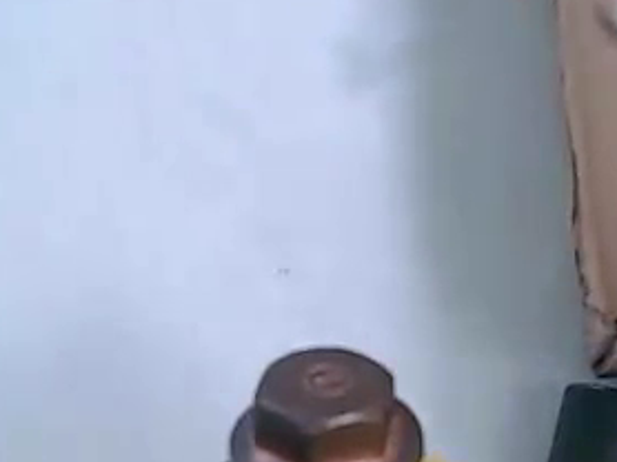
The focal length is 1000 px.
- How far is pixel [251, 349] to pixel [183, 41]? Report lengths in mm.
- About 81mm
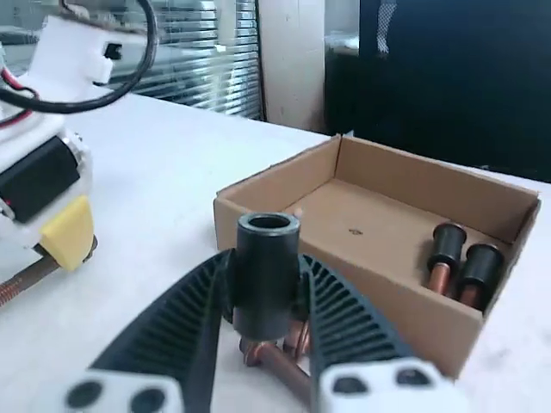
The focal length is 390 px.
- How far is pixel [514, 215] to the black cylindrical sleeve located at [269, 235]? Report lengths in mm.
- About 257mm
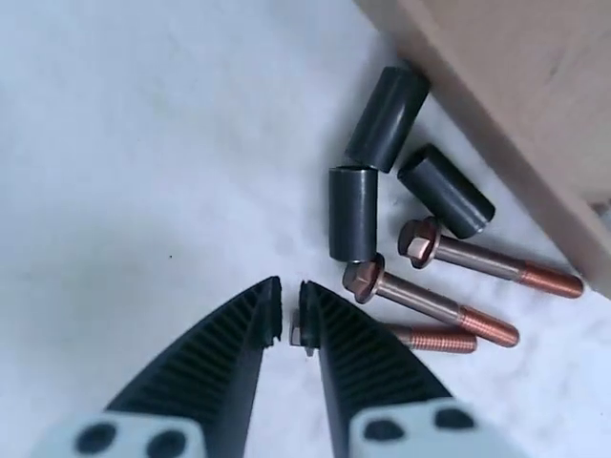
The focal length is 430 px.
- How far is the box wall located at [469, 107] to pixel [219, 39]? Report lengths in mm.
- About 95mm
